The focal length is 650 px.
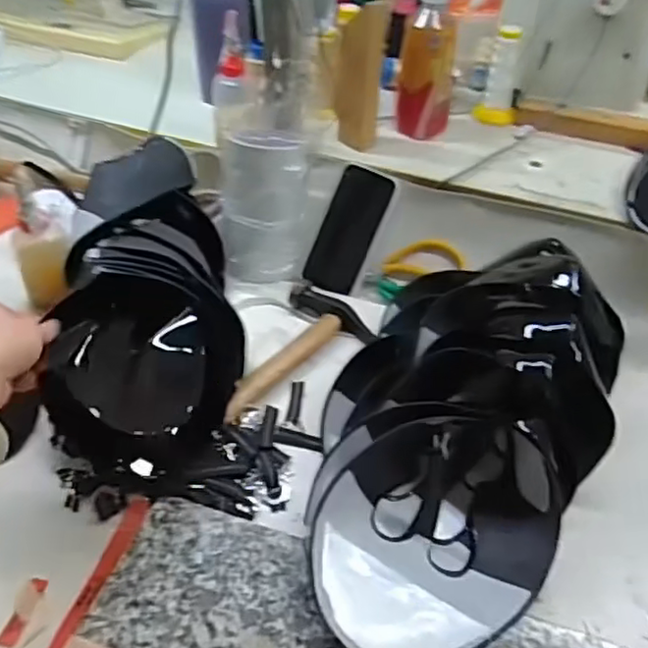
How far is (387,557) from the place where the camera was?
498 millimetres

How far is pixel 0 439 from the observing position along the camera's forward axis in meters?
0.410

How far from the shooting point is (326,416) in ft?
2.030

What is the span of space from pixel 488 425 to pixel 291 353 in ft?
0.704

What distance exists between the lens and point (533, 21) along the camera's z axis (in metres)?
0.844

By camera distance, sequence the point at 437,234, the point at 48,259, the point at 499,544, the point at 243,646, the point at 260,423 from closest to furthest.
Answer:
the point at 243,646, the point at 499,544, the point at 260,423, the point at 48,259, the point at 437,234

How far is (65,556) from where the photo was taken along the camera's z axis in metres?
0.537

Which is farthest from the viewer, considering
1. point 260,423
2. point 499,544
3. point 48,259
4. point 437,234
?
point 437,234

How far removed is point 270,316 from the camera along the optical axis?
0.748 meters

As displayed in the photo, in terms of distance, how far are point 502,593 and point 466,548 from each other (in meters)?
0.044

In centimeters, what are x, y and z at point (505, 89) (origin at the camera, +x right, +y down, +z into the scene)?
(24.8, -32.0, 88.6)

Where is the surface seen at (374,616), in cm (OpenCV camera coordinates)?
(3.6, 20.6, 45.8)

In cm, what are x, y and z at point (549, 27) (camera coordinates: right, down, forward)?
(30.1, -39.6, 86.5)

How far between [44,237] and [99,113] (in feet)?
1.471

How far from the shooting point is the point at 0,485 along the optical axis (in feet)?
1.907

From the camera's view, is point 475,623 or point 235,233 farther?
point 235,233

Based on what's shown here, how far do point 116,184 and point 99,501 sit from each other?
0.355m

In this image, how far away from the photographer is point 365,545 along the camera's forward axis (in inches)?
19.61

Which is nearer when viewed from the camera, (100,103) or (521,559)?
(521,559)

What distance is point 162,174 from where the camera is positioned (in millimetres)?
747

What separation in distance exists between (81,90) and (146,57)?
0.400ft

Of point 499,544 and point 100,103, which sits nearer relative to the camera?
point 499,544

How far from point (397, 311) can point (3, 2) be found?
46.48 inches
